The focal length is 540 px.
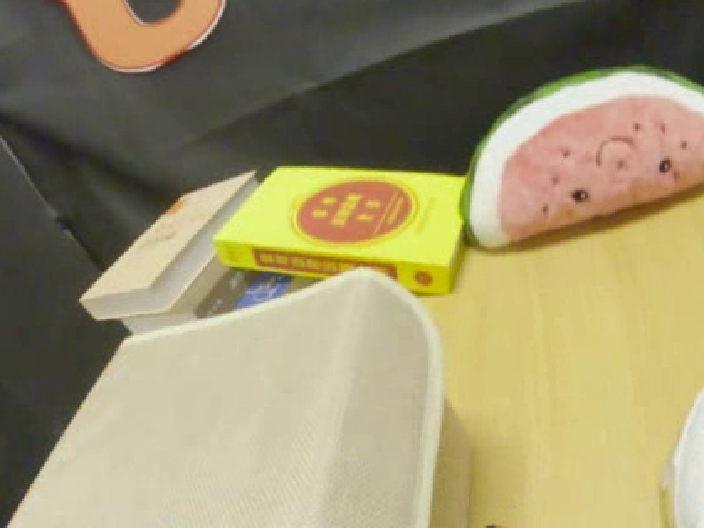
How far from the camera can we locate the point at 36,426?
84.6cm

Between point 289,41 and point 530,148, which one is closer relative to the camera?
point 530,148

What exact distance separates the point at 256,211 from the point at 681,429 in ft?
1.620

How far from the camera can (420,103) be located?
0.763 meters

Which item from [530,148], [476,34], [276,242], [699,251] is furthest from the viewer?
[476,34]

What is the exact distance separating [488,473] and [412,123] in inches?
24.04

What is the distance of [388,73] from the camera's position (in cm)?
74.8

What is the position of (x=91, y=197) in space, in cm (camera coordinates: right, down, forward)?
(-51.5, -15.7, 98.2)

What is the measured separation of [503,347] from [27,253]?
919 millimetres

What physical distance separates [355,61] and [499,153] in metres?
0.372

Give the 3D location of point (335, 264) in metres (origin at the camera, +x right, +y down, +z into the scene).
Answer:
(-0.017, 0.001, 0.534)

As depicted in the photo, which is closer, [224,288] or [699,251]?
[699,251]

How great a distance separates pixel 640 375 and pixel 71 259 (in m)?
1.038

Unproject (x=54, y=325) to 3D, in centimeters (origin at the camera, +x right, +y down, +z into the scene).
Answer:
(-58.3, 12.9, 94.2)

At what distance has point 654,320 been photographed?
363mm

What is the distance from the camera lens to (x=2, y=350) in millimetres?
834

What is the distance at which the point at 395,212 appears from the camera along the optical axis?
0.564 metres

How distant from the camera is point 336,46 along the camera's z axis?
742 millimetres

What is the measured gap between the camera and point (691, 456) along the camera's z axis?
227mm

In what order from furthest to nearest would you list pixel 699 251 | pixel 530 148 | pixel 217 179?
pixel 217 179 > pixel 530 148 > pixel 699 251

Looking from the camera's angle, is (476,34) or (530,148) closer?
(530,148)

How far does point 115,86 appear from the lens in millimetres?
846

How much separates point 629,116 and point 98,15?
84.7cm
